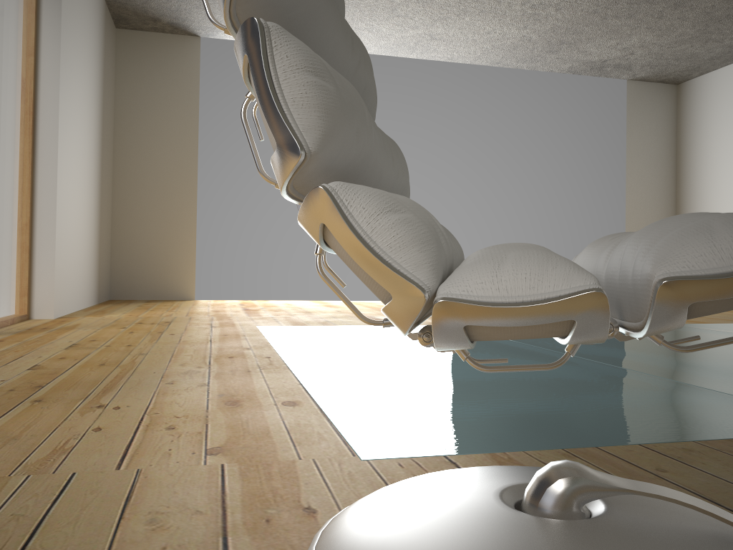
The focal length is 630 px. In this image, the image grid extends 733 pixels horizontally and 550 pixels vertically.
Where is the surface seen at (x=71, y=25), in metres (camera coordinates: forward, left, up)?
(3.95, 1.83, 1.43)

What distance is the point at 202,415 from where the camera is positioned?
1371 millimetres

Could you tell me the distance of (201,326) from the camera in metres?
3.37

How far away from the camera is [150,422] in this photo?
1.30 metres

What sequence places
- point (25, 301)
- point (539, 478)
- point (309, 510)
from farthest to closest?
point (25, 301)
point (309, 510)
point (539, 478)

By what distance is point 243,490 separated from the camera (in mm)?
916

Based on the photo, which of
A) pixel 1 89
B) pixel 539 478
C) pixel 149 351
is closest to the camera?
pixel 539 478

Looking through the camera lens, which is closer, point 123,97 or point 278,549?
point 278,549

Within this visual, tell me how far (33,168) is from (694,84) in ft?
21.4

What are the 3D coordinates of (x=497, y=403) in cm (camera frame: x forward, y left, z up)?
(154, -32, -36)

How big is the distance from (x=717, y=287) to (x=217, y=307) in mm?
4683

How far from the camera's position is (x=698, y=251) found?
17.3 inches

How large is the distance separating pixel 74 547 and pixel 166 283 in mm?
5298

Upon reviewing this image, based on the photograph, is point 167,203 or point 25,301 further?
point 167,203

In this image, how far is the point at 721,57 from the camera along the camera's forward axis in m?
6.24

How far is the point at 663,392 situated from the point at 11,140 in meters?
3.23

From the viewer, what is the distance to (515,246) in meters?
0.55

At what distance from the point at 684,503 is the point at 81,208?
4406 mm

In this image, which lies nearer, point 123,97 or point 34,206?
point 34,206

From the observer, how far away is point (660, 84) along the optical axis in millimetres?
7106

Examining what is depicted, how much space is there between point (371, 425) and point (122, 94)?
5272 millimetres

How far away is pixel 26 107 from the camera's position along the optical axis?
354cm

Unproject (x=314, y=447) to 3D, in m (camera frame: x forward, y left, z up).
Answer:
(1.13, 0.09, -0.34)
